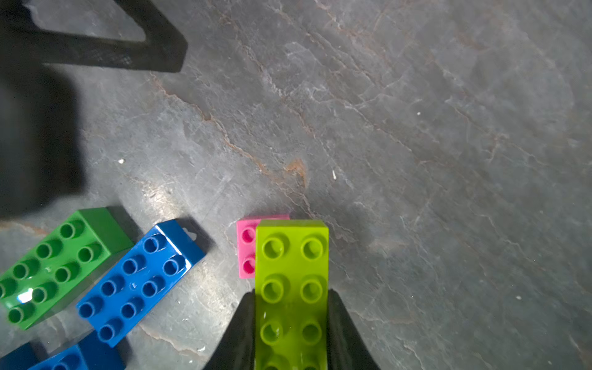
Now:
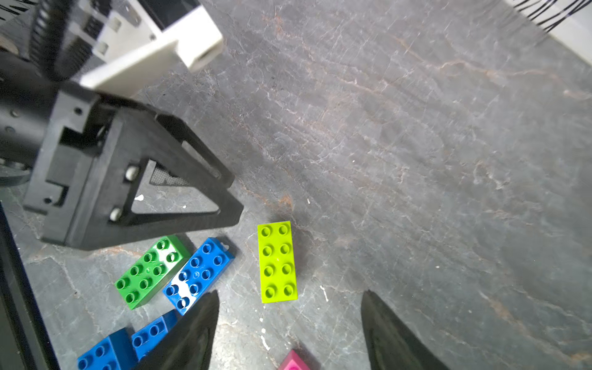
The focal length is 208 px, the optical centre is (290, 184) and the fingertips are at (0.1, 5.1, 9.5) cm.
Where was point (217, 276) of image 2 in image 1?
[171, 289]
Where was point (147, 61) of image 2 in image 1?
out of view
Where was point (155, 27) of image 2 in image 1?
out of view
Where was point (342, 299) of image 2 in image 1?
[369, 330]
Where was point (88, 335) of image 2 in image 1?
out of view
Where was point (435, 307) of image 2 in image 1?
[503, 353]
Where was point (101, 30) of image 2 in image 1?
out of view
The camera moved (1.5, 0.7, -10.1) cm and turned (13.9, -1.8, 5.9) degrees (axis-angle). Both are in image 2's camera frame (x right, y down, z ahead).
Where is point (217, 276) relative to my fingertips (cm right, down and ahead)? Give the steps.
Match in image 1: (171, 289)
Lens distortion: small
With the camera's turn undone = (171, 289) rotated by (-13.9, 1.8, -5.9) degrees = (175, 374)
Disparity in y = 374 - 276 = 98 px
Pixels from centre = 374 - 184 = 190 px
Depth = (focal length · move down - pixels from centre · move ahead) / disparity = (208 · 0.7 - 190 · (-10.1)) / 98 = (145.6 - (-1919)) / 98 = 2064.6 / 98 = 21.1 cm
Right of the camera ≈ -7.4 cm
Down from the camera ≈ 8.7 cm
Offset = (right, down, depth) - fingertips = (-7.4, 8.7, 21.1) - (0.1, 5.1, 9.5) = (-7.5, 3.6, 11.6) cm
Between the fingers? no
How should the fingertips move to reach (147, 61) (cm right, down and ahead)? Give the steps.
Match in image 1: out of view, so can't triangulate
Estimated depth ≈ 12.6 cm
Right of the camera ≈ -8.7 cm
Down from the camera ≈ -7.0 cm
Offset = (right, down, depth) - fingertips = (-8.7, -7.0, 12.6) - (0.1, 5.1, 9.5) = (-8.8, -12.1, 3.1) cm
Between the fingers? no
